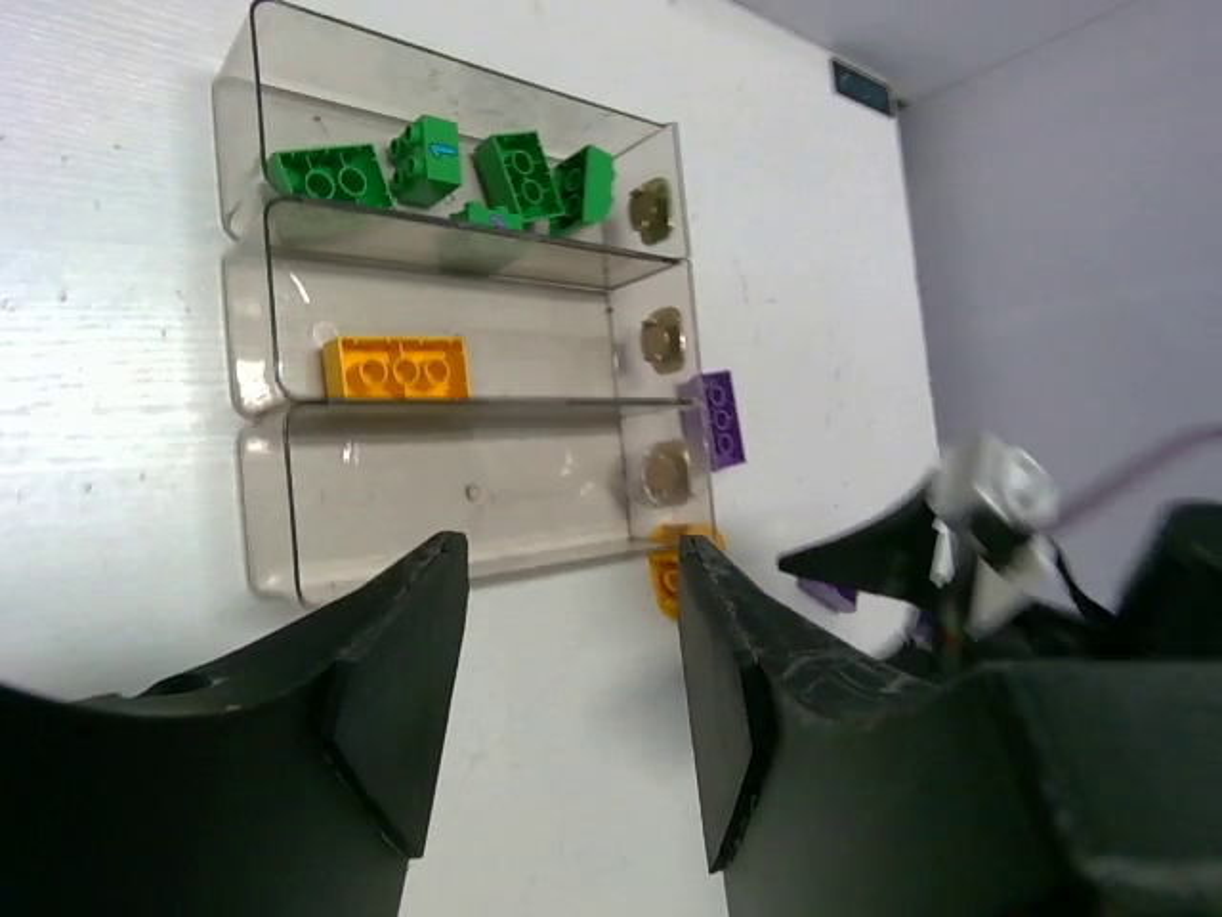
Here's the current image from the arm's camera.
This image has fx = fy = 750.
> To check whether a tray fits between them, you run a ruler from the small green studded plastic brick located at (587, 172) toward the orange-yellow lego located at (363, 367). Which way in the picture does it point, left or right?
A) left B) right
A)
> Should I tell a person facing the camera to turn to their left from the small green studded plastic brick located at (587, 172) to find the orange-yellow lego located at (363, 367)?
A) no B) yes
A)
